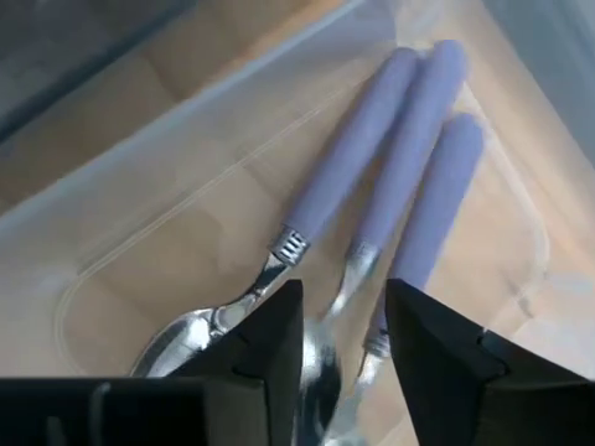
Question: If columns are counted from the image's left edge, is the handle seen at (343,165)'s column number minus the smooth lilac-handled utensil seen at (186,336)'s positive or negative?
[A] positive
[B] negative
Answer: A

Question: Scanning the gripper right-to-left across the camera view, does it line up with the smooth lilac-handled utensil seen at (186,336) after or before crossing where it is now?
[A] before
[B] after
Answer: B

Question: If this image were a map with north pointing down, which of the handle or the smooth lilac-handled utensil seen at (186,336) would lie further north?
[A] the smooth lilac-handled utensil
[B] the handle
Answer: A

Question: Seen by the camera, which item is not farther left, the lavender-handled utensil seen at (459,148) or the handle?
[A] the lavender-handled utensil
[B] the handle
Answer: A

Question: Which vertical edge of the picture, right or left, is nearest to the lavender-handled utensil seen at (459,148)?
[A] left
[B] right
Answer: B

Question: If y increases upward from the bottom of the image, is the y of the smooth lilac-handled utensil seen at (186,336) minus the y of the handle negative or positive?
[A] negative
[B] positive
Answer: A

